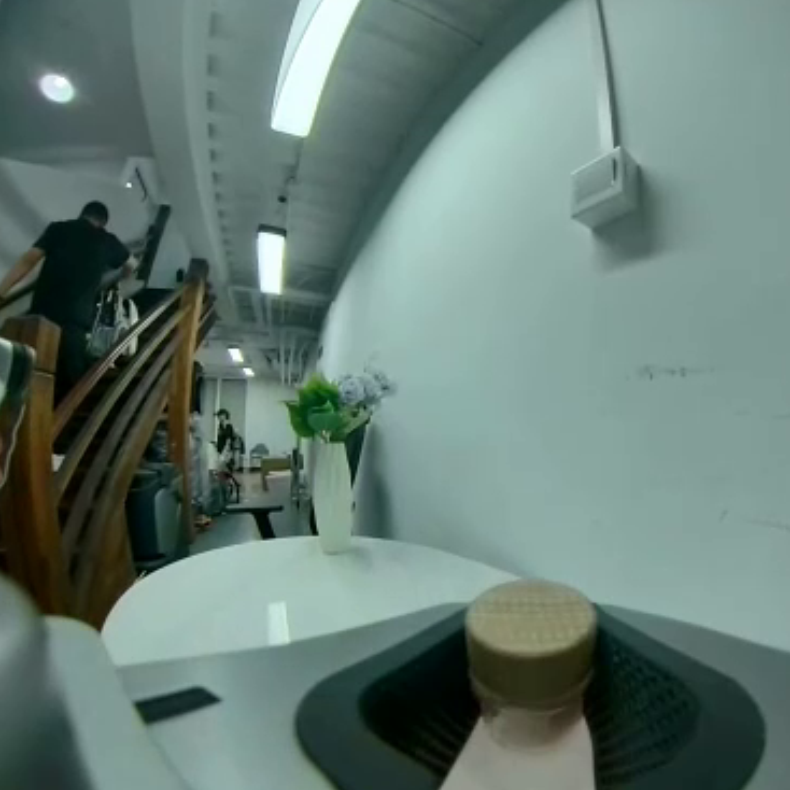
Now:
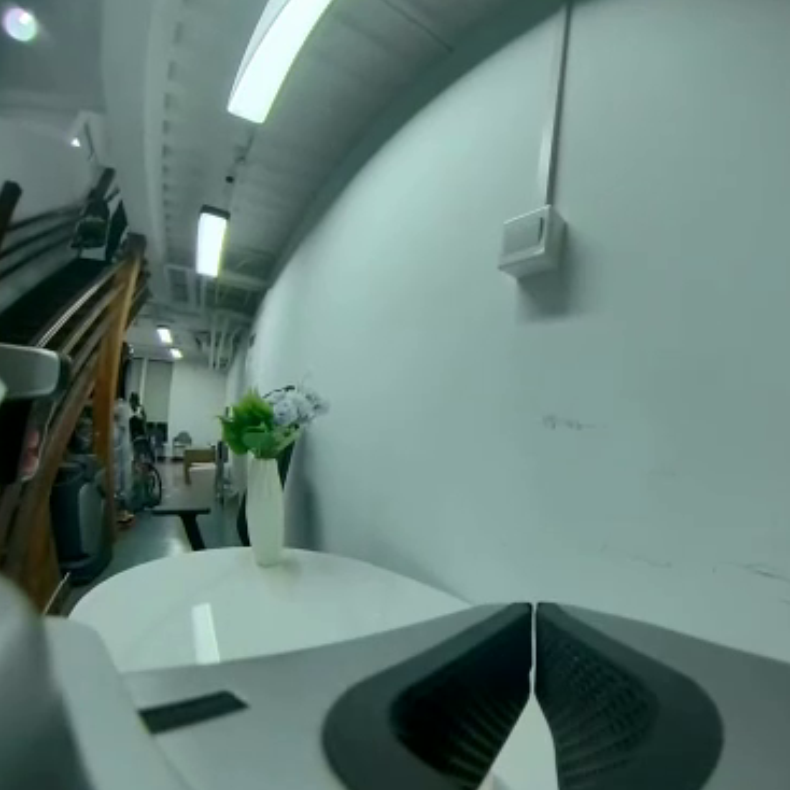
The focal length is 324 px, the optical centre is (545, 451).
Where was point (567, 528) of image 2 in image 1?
[670, 493]
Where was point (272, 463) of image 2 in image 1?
[340, 448]
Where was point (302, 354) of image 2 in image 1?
[368, 347]
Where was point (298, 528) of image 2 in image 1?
[369, 517]
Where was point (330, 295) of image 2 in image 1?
[392, 292]
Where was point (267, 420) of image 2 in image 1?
[334, 399]
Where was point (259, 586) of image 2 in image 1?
[327, 574]
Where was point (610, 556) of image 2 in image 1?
[725, 523]
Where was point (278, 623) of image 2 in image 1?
[342, 607]
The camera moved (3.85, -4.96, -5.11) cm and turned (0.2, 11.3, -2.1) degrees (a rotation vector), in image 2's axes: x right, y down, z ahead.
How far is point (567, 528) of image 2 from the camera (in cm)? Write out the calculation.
Same point in image 1: (670, 493)
Lens distortion: small
Corrected for the turn = (670, 493) rotated by (-0.2, -11.3, 2.1) degrees = (599, 495)
Disparity in y = 495 - 528 = -33 px
Pixels from centre = 495 - 451 = 44 px
Depth = (focal length * move down - pixels from centre * move ahead) / disparity = (324 * (-4.96) - 44 * (-5.11)) / (-33) = (-1607.04 - (-224.84)) / (-33) = -1382.2 / (-33) = 41.9 cm
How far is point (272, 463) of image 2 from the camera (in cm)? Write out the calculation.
Same point in image 1: (340, 448)
Lens distortion: too large to triangulate
Estimated depth ~ 52.9 cm
